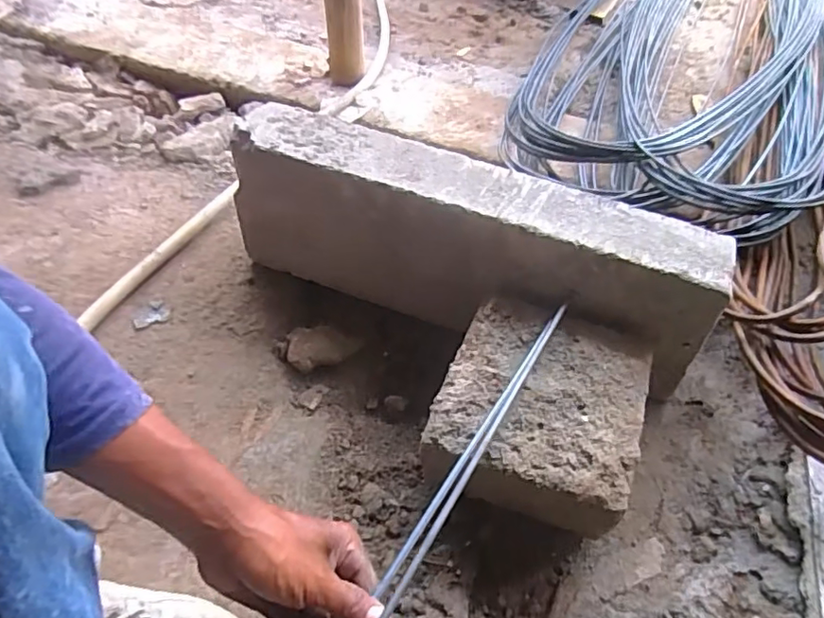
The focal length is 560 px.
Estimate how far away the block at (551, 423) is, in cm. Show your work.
Endpoints: (439, 387), (640, 456)
Actual size ≈ 22.8 cm
Size in pixels = √((640 − 439)² + (456 − 387)²) = 213 px
Depth = focal length × actual size ÷ size in pixels = 560 × 22.8 ÷ 213 = 59.9 cm
